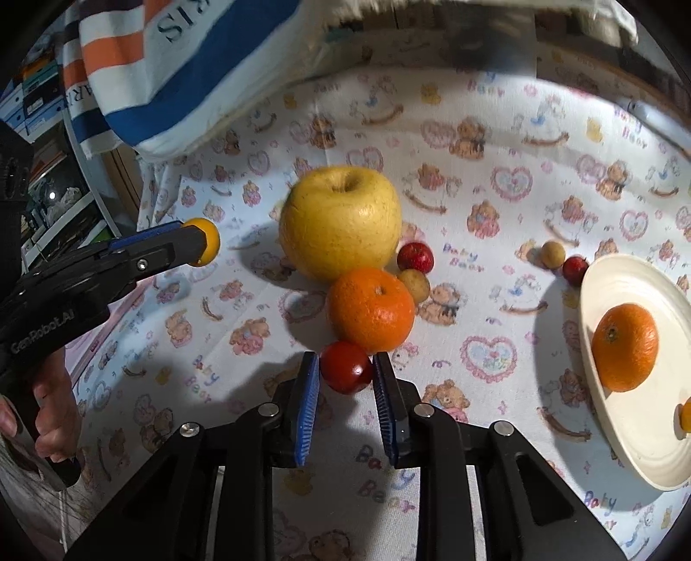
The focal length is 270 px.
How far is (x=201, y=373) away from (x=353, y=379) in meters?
0.112

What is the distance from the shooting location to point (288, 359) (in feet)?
0.520

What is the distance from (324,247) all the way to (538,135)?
0.180 meters

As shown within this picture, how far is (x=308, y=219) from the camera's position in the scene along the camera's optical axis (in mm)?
152

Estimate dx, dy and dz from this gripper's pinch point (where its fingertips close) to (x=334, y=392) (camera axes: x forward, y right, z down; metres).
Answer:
(0.010, -0.007, 0.019)

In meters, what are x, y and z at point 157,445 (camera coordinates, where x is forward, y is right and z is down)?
(0.119, -0.124, 0.102)

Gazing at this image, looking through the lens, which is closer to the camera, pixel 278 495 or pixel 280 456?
pixel 280 456

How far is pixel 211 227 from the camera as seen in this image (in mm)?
137

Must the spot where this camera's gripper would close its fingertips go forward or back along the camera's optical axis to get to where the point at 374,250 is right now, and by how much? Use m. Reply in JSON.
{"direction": "forward", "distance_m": 0.031}

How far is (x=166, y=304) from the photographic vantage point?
0.219 m

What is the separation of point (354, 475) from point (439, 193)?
0.219 meters

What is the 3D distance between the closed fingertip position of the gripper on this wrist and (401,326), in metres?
0.033

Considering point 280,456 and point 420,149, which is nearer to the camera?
point 280,456

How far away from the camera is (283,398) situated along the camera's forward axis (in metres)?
0.090

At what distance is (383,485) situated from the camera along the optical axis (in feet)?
0.326

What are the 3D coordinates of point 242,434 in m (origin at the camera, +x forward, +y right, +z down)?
(0.065, -0.030, 0.042)

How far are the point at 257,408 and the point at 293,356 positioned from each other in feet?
0.268

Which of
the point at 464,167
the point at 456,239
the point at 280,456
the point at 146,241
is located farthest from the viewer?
the point at 456,239

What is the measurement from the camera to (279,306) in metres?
0.192

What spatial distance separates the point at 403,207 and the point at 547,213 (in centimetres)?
13.5

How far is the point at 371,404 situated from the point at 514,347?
9.3cm

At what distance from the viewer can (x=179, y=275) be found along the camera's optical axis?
9.81 inches

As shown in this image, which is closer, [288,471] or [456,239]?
[288,471]

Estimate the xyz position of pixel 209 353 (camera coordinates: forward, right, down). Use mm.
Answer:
(170, -98, 44)

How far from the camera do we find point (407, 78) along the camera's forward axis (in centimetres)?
15.0

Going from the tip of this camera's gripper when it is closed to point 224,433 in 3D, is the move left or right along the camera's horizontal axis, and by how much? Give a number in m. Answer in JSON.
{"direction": "left", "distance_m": 0.040}

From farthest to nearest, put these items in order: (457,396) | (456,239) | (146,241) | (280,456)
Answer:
(456,239) → (457,396) → (146,241) → (280,456)
